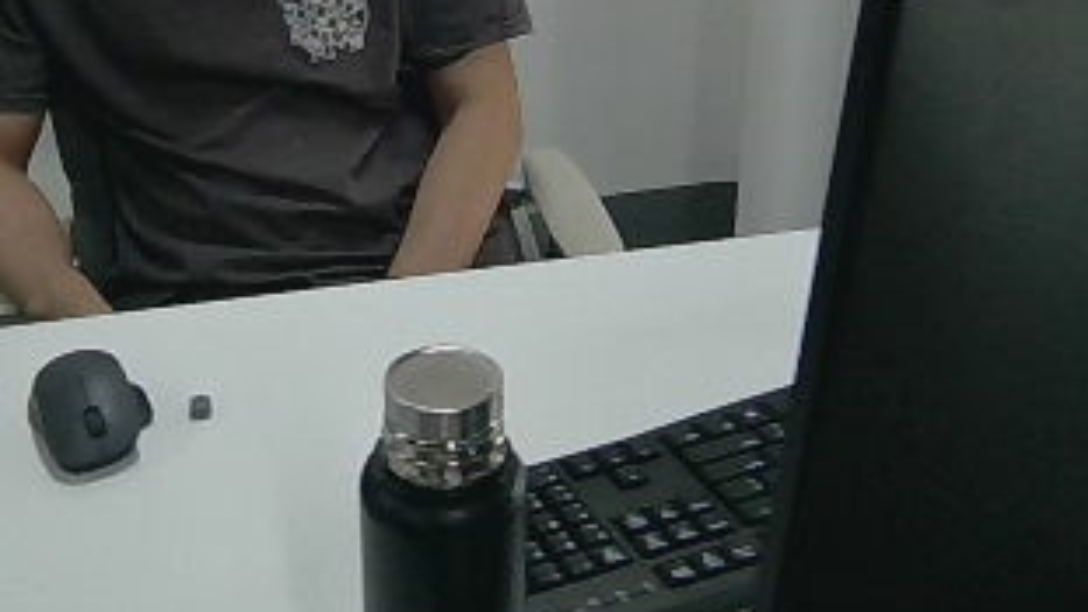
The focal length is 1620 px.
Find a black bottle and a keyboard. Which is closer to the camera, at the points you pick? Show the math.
Black bottle: at (442, 484), depth ≈ 64.6 cm
Keyboard: at (641, 554), depth ≈ 85.8 cm
Depths: 64.6 < 85.8
Closer: black bottle
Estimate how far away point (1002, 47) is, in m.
0.422
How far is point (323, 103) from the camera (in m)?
1.447
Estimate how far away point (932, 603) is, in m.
0.530
